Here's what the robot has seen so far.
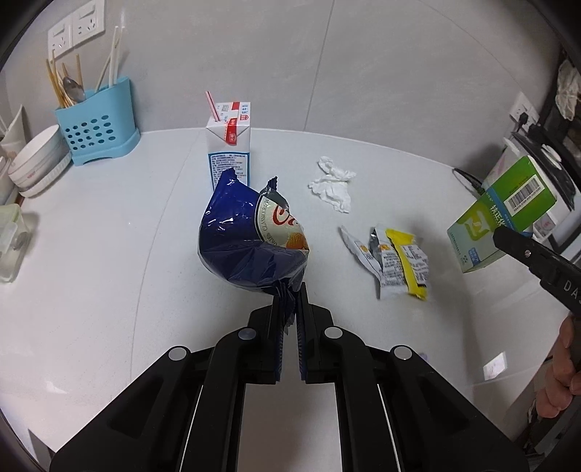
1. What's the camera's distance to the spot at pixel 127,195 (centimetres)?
24.8 cm
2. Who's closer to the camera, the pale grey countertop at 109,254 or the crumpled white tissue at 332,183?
the pale grey countertop
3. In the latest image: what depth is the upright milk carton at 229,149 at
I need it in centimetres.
19.6 cm
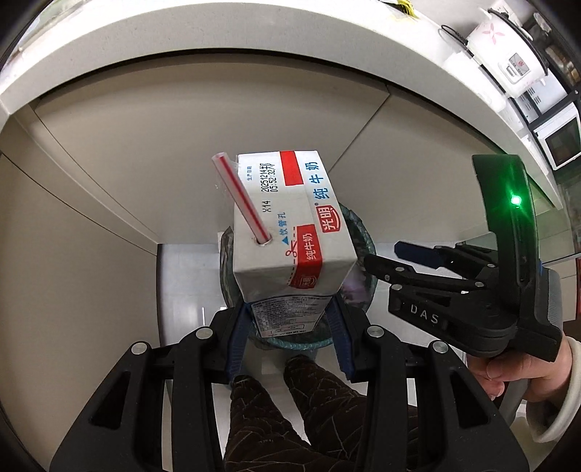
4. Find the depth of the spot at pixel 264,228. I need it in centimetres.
7.4 cm
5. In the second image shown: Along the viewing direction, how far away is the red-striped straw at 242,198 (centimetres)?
6.7 cm
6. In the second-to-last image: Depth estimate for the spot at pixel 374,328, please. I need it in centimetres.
19.7 cm
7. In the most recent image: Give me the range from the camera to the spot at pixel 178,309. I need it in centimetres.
74.1 cm
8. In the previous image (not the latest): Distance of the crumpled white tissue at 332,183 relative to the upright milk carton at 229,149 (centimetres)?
15.1 cm
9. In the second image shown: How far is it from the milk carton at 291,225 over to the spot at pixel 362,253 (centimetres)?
38.2 cm
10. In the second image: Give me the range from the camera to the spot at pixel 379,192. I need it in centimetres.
39.6 cm
